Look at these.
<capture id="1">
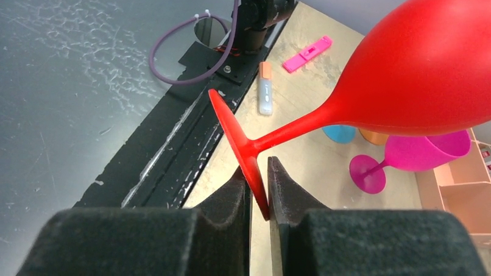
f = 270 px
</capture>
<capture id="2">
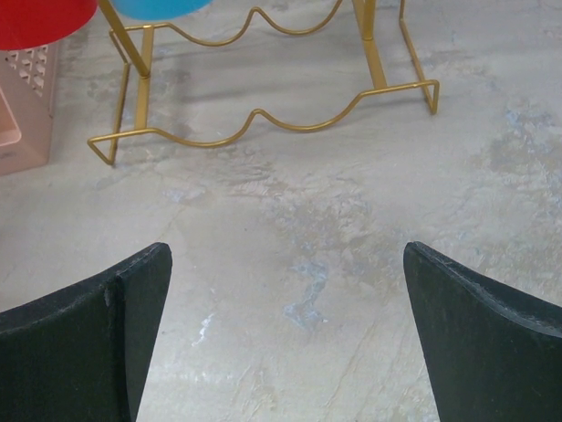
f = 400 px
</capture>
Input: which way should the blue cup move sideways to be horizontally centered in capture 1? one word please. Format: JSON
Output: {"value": "left"}
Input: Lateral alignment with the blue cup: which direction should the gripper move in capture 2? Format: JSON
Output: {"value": "left"}
